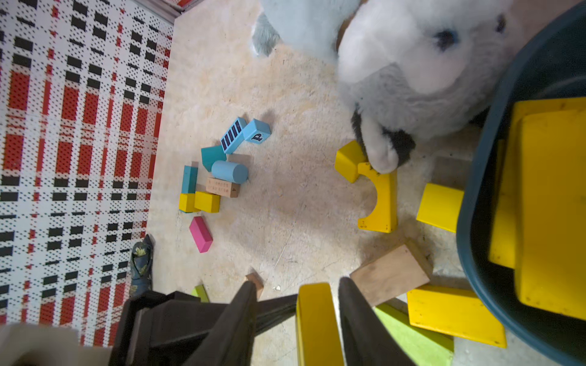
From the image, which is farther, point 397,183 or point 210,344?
point 397,183

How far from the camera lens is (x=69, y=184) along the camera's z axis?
48.7 centimetres

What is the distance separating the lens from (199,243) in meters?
0.379

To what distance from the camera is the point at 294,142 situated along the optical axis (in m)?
0.279

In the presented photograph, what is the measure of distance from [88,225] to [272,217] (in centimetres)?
55.5

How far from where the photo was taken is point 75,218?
0.505 metres

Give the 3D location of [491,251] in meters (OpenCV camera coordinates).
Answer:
(0.117, 0.040, 0.122)

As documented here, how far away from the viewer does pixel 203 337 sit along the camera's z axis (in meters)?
0.112

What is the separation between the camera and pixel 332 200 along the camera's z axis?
0.240 m

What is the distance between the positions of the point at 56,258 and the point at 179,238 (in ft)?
1.049

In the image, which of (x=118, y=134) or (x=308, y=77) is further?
(x=118, y=134)

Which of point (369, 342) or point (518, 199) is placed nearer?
point (369, 342)

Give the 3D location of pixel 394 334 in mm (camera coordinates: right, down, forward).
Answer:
(87, 126, 179)

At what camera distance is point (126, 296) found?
2.033 ft

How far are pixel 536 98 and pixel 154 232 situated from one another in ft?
2.303

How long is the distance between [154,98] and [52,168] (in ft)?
0.897

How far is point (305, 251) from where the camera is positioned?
0.258m

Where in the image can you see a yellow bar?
[316, 323]
